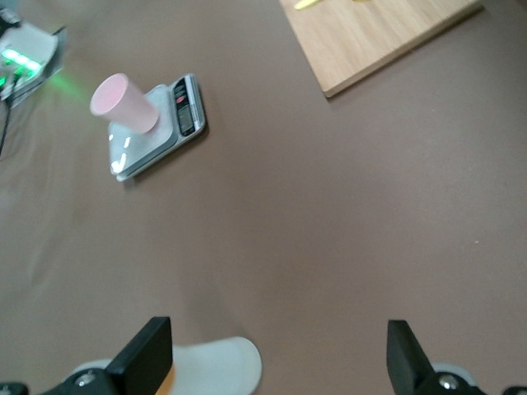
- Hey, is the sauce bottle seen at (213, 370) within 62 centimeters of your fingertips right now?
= Yes
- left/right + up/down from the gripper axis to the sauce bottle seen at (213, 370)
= Left by 8.4 centimeters, down by 14.9 centimeters
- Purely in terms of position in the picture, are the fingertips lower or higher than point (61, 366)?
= Higher
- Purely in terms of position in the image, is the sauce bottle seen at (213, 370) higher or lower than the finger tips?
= Lower
